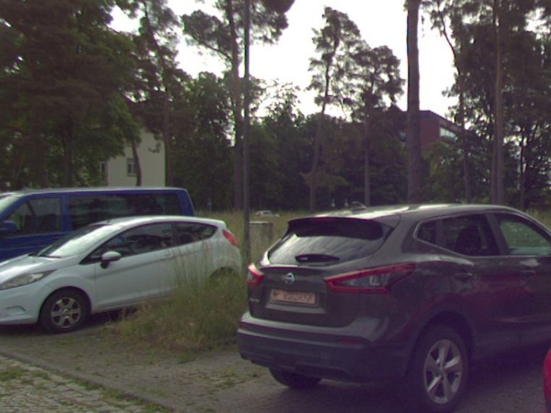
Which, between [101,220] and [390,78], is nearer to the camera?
[101,220]

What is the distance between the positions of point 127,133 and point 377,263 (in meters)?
47.4

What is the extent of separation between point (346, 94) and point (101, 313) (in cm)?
6304

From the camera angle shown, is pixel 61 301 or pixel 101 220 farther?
pixel 101 220

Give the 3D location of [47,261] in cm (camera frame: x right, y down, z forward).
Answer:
(-293, 70, 1039)

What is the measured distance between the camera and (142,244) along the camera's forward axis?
39.4ft

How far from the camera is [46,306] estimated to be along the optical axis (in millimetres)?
10176

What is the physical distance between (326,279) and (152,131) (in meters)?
74.2

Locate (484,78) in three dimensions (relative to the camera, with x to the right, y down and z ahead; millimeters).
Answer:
(15135, -9107, 50773)

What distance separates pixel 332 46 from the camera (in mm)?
74558

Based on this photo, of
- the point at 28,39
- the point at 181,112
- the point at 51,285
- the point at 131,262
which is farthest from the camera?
the point at 181,112

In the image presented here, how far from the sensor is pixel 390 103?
226 ft

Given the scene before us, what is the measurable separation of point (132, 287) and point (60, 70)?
1200 inches

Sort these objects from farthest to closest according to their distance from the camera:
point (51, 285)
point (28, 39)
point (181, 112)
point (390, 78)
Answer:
point (181, 112), point (390, 78), point (28, 39), point (51, 285)

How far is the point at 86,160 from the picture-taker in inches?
1970

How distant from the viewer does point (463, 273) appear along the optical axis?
18.2 feet

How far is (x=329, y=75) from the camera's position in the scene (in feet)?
243

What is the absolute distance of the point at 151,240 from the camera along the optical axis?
1214cm

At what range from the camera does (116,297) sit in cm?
1074

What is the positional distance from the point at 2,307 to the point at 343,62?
216 feet

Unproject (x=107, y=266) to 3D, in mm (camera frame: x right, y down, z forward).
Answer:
(-2247, 805, 10680)

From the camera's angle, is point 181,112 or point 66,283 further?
point 181,112

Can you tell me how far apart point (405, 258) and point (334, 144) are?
6999cm
